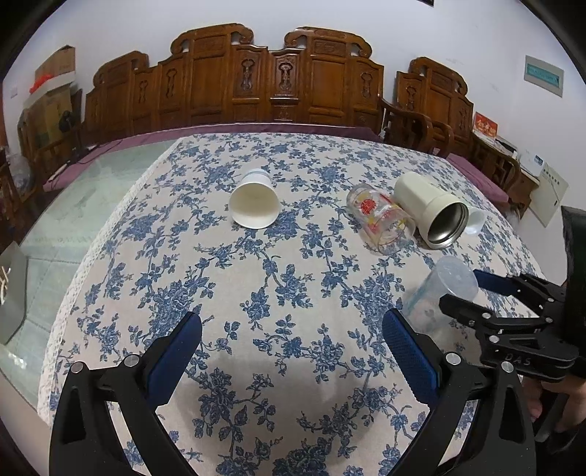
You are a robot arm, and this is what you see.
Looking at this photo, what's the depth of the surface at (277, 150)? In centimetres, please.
53.4
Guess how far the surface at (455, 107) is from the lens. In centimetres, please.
106.0
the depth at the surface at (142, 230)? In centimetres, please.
30.0
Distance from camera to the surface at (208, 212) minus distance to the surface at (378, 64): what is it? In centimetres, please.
-62.6
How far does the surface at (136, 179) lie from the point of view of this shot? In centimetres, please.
42.1
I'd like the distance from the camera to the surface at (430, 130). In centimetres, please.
69.4
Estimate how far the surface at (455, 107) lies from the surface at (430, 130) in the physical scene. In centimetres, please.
89.9
